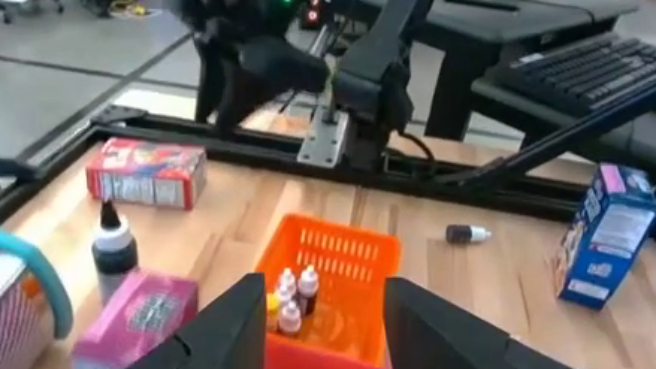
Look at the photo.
Which way is the orange basket near [353, 256], left or right of the gripper jaws?
=> right
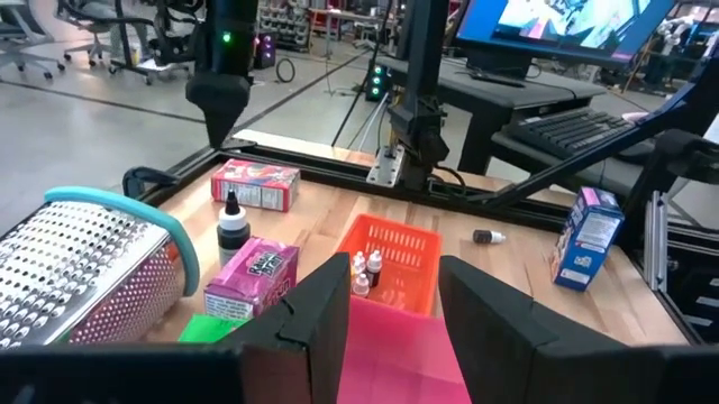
Which way is the orange basket near [408, 245], left or right of the gripper jaws?
=> right
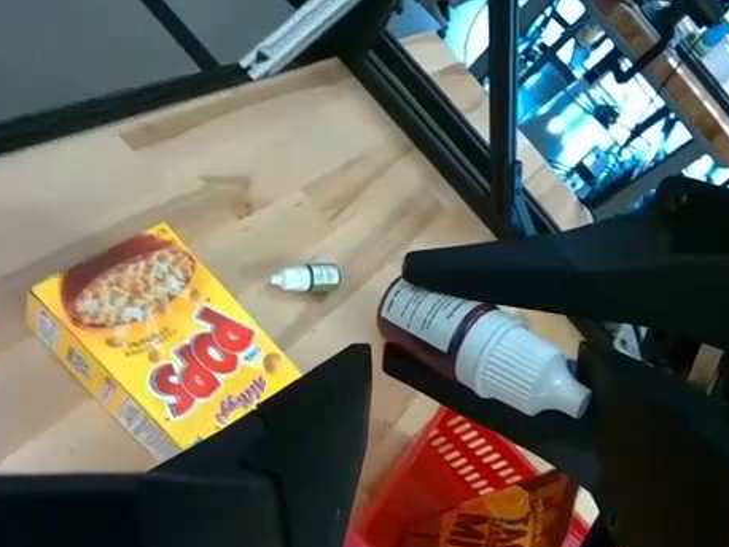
Which way is the brown taco packet near [500, 533], left or right of the gripper jaws?
=> right
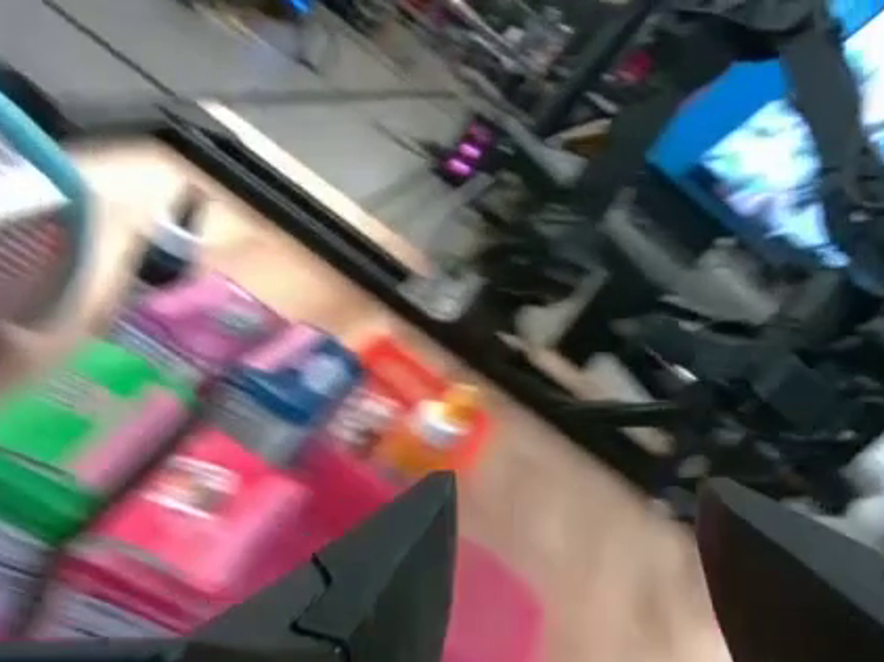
Which way is the small bottle near [415, 449], left or right of the gripper jaws?
=> left
